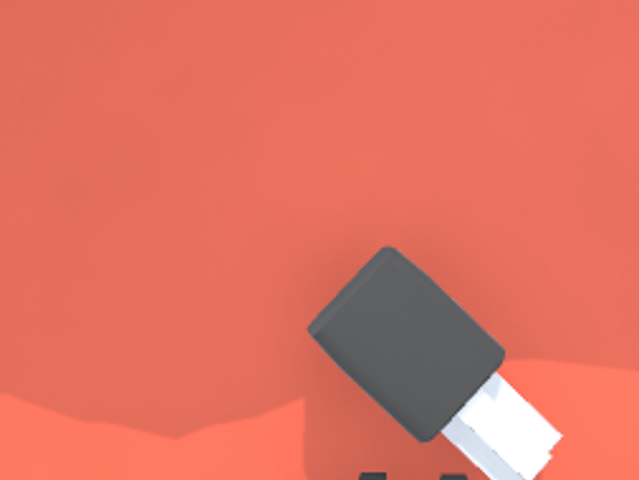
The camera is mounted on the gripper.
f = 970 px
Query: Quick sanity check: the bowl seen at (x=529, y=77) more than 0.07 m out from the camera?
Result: Yes.
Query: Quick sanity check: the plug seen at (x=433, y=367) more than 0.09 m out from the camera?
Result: Yes.
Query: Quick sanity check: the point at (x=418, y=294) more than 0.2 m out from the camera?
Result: No.
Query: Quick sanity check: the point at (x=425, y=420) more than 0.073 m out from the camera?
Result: Yes.
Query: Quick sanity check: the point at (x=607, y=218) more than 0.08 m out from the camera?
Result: Yes.
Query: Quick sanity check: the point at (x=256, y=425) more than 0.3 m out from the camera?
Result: No.
